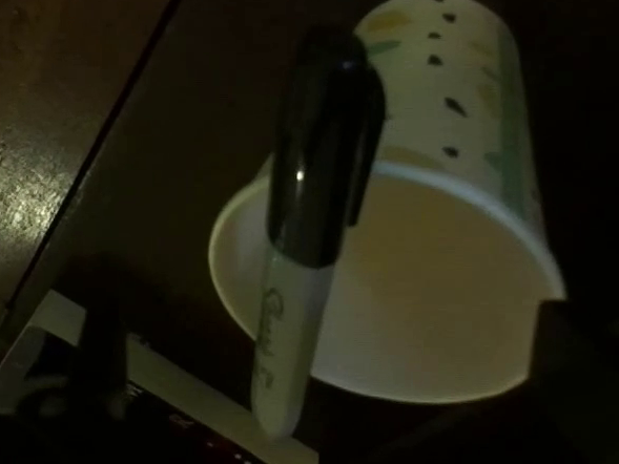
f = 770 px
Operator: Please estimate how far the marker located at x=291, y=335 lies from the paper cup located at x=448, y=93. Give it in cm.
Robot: 7.4
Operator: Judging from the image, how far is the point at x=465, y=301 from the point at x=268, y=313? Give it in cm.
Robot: 5.5
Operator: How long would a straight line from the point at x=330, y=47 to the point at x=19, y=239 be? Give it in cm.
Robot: 31.4
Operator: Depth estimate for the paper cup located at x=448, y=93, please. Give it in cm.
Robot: 20.6
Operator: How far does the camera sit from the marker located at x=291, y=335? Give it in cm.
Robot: 18.9
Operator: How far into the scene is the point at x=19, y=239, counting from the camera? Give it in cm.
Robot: 41.0
